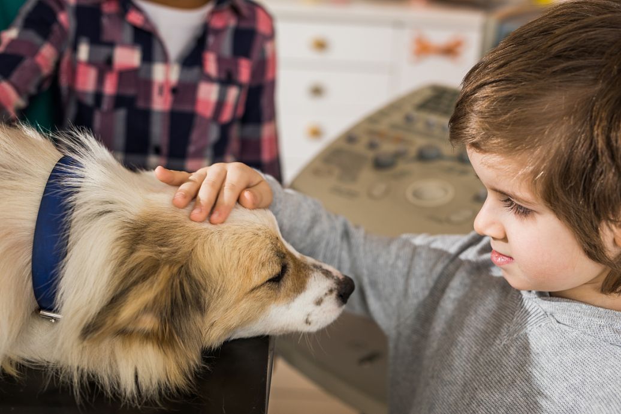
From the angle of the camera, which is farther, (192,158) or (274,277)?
(192,158)

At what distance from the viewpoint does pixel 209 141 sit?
144 cm

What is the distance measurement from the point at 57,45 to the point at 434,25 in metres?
2.14

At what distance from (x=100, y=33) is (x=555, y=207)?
1055mm

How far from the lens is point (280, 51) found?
302 centimetres

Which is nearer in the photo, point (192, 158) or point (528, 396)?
point (528, 396)

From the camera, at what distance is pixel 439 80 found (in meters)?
3.07

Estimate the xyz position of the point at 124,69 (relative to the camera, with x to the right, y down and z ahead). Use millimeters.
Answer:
(-421, -311, 1329)

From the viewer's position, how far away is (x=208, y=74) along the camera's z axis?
140 centimetres

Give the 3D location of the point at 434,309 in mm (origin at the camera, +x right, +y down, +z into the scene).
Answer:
(198, 164, 932)

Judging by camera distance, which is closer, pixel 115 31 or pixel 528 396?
pixel 528 396

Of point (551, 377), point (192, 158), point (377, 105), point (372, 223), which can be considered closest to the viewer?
point (551, 377)

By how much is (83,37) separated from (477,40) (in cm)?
219

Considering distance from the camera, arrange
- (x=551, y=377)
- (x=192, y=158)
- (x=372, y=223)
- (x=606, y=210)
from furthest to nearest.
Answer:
(x=192, y=158) → (x=372, y=223) → (x=551, y=377) → (x=606, y=210)

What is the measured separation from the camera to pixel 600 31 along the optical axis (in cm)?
60

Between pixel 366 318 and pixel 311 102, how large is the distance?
6.39ft

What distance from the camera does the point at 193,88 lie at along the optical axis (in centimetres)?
139

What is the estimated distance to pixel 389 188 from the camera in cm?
123

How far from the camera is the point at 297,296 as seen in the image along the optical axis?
84 centimetres

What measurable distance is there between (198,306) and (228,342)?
57mm

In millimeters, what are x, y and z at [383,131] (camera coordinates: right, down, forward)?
(176, -181, 1411)

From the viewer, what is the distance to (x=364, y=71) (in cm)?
306

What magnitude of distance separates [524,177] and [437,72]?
2538 millimetres
